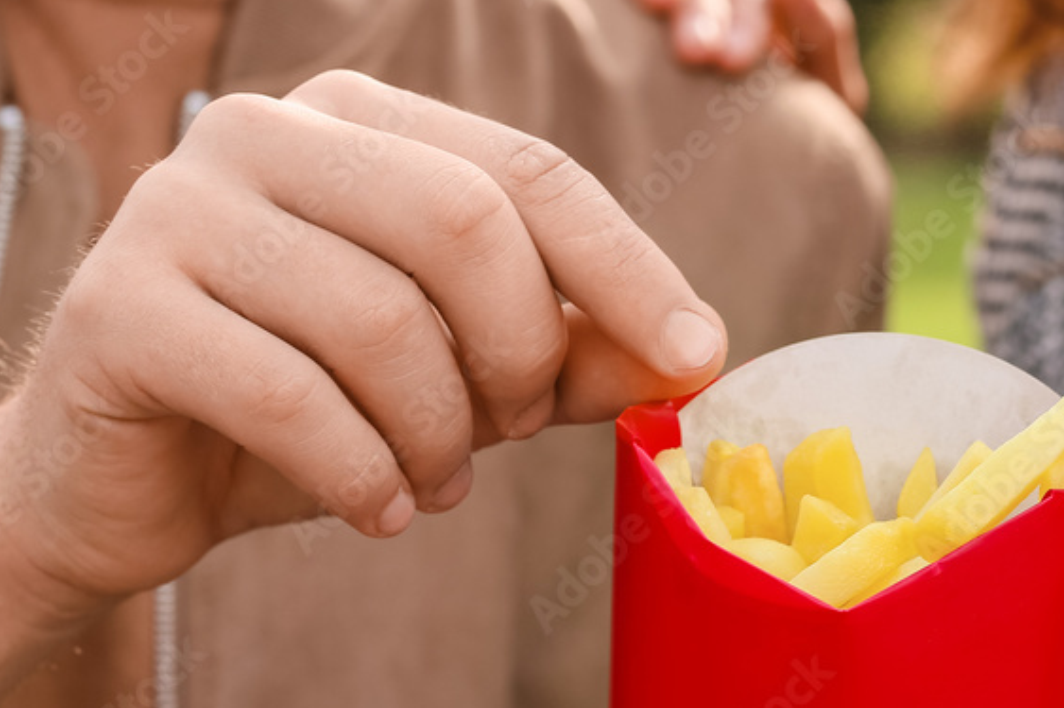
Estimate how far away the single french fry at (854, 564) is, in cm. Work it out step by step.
Opposite edges: (808, 594), (911, 520)
True span: about 2.2 cm
Span in the image = sqrt((911 - 808)^2 + (594 - 520)^2) = 127 px
Focal length: about 2830 px
Depth = focal length * true span / span in the image = 2830 * 2.2 / 127 = 49.0 cm
